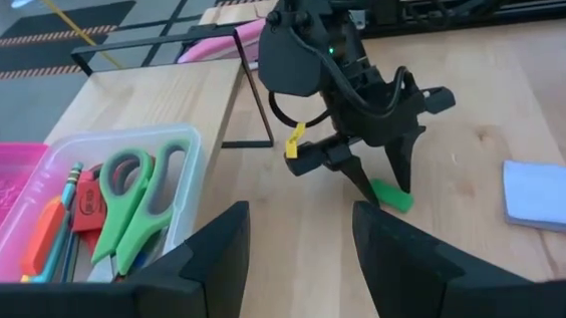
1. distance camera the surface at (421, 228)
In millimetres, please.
342 millimetres.
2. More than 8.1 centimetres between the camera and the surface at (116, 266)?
Yep.
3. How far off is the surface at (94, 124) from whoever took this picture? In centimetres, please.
32.2 centimetres.
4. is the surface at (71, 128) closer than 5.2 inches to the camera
Nope.
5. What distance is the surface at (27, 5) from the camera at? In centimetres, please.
323.5 centimetres.
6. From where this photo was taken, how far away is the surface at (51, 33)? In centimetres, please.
270.6 centimetres.
